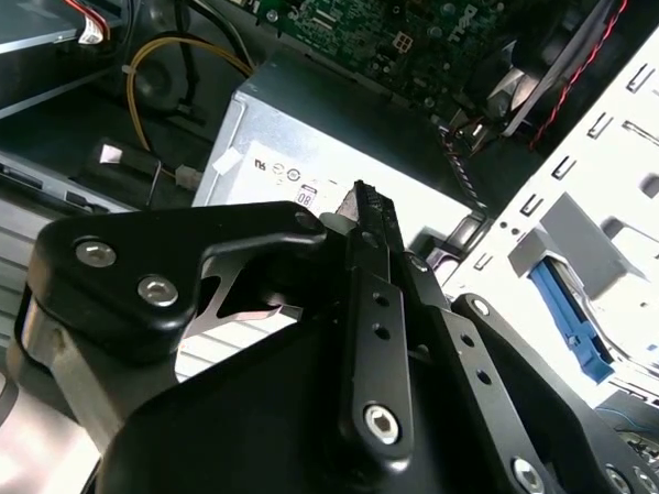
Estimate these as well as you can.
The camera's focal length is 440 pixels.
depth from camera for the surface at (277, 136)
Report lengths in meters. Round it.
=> ~0.21 meters
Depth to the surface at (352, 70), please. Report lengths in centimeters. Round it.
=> ~32 centimeters
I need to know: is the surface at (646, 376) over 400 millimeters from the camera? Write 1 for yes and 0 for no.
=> 0
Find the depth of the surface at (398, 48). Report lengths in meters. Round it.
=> ~0.31 meters
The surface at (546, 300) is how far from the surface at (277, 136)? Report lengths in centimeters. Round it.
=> ~26 centimeters
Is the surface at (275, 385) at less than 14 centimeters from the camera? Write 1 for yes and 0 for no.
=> 1
